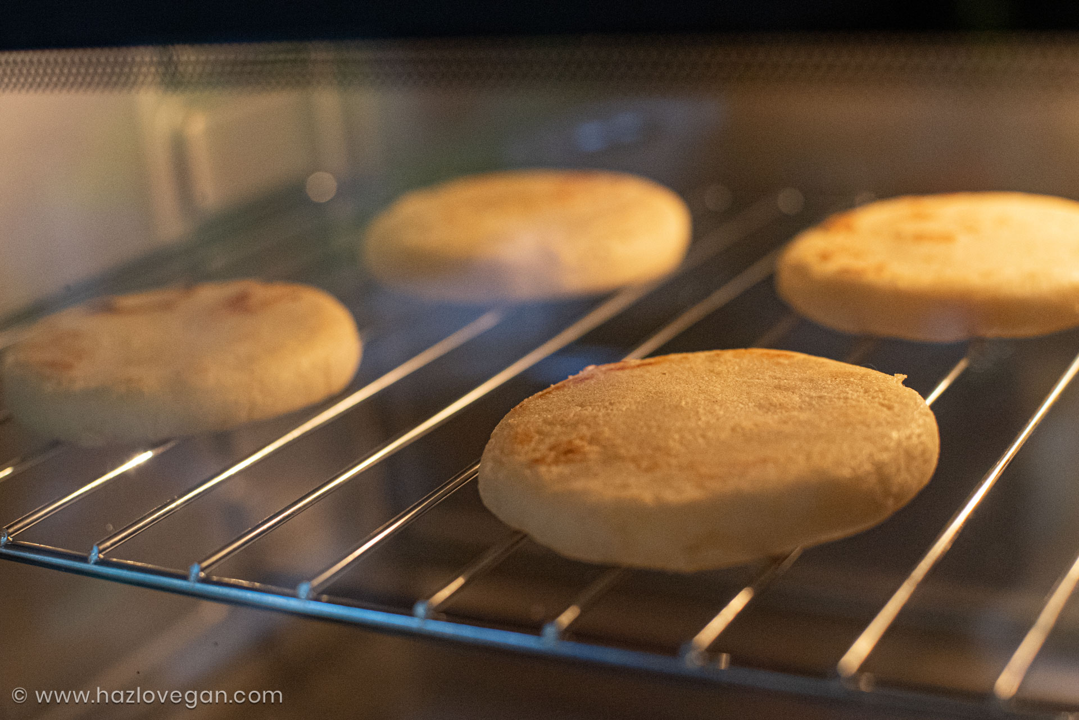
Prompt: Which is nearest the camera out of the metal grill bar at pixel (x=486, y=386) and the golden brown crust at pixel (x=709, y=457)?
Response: It looks like the golden brown crust is nearer.

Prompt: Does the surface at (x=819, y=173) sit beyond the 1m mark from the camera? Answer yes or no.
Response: no

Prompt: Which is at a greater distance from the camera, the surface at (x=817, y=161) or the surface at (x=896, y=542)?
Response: Looks like the surface at (x=817, y=161).

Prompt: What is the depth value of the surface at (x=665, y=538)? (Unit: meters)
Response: It's 0.30m away.

